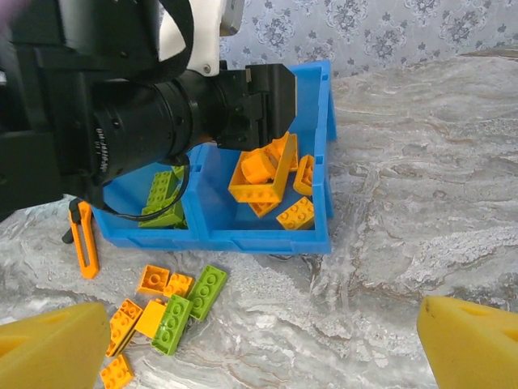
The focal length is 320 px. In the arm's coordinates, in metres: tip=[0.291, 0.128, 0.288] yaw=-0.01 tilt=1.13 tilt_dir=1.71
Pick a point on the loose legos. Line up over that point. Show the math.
Loose legos: pixel (174, 305)
Where the gripper would land: below the image
Gap right in the image ≈ -0.189 m
Gap up in the image ≈ 0.103 m
Image right, in the arm's axes = (cos(yaw), sin(yaw)) = (cos(-0.01), sin(-0.01)) = (1.000, -0.010)
Image up, in the arm's axes = (-sin(yaw), cos(yaw)) = (0.010, 1.000)
Move = gap right * image right + gap up * image up = -0.189 * (1.000, -0.010) + 0.103 * (0.010, 1.000) = (-0.188, 0.105) m
Target = tip + move = (0.291, 0.128) + (-0.188, 0.105) = (0.103, 0.233) m
Length of the move = sqrt((-0.188)^2 + 0.105^2) = 0.215 m
Lined up to begin with (within 0.02 m)? 0.215 >= 0.02, so no
